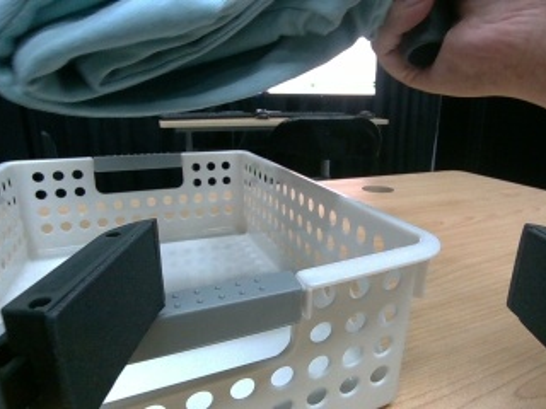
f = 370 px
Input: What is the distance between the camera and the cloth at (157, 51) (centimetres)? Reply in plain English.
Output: Looks like 13.9 centimeters.
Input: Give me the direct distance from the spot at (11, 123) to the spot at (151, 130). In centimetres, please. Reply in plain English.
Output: approx 85.3 centimeters
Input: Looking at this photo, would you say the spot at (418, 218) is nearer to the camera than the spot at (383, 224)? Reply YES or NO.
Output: NO.
